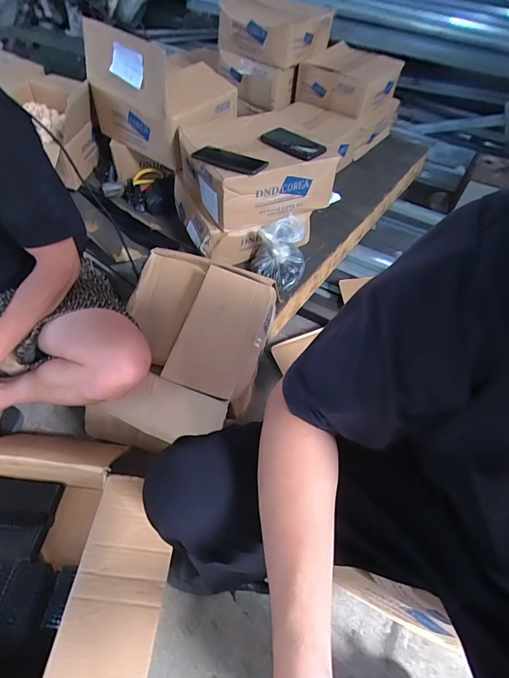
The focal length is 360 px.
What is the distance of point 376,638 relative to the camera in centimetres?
64.7

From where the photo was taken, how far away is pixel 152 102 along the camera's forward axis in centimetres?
96.6

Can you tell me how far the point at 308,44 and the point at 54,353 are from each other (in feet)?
5.048

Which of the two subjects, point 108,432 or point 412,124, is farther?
point 412,124

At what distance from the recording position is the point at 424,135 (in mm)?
2237

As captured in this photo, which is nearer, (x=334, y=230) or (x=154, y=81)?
(x=154, y=81)

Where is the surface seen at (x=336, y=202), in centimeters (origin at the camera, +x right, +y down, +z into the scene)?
(27.5, -45.7, 121.5)

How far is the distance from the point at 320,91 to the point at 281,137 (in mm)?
673

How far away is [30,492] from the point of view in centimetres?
71.9

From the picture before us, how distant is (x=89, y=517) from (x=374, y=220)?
1.266m

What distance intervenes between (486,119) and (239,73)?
61.36 inches

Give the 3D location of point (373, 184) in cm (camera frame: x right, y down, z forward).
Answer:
(44.2, -57.4, 134.6)

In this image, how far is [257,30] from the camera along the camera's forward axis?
1.506 m

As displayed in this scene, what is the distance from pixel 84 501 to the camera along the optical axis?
729 mm

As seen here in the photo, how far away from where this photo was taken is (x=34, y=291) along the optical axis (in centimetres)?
70.0

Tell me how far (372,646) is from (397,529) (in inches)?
16.24

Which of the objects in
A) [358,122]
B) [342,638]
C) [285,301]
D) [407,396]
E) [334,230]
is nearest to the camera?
[407,396]

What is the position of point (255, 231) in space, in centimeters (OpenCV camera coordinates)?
(0.3, -27.1, 91.1)

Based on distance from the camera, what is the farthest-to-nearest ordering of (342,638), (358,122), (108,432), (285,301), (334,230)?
(358,122) > (334,230) > (285,301) > (108,432) > (342,638)

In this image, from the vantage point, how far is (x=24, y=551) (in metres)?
0.657

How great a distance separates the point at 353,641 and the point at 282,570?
21.47 inches

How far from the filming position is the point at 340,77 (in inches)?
56.60

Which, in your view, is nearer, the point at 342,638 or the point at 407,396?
the point at 407,396
